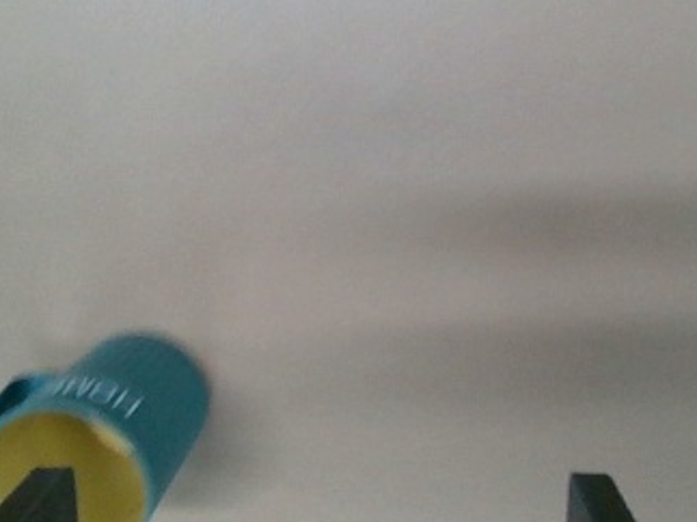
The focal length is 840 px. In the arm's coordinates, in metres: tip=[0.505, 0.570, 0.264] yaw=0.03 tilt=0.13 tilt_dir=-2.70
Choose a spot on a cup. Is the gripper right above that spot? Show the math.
Cup: at (115, 419)
Spot straight below the gripper: (426, 214)
Gap right in the image ~ -0.131 m
Gap up in the image ~ -0.075 m
Image right, in the arm's axes = (cos(yaw), sin(yaw)) = (cos(0.03), sin(0.03)) = (1.000, 0.030)
Image up, in the arm's axes = (-sin(yaw), cos(yaw)) = (-0.030, 1.000)
Move = gap right * image right + gap up * image up = -0.131 * (1.000, 0.030) + (-0.075) * (-0.030, 1.000) = (-0.129, -0.079) m
Goal = tip + move = (0.505, 0.570) + (-0.129, -0.079) = (0.376, 0.491) m
Length of the move = sqrt((-0.129)**2 + (-0.079)**2) = 0.151 m
Lined up (within 0.02 m)? 0.151 >= 0.02, so no
